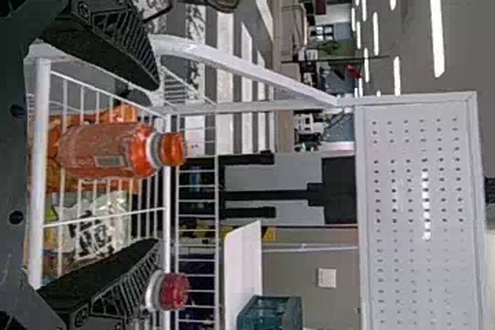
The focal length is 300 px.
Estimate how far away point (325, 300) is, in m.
2.035
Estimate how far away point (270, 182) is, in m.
2.290
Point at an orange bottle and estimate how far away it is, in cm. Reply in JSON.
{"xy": [113, 149], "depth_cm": 31.3}
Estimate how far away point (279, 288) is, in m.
2.108
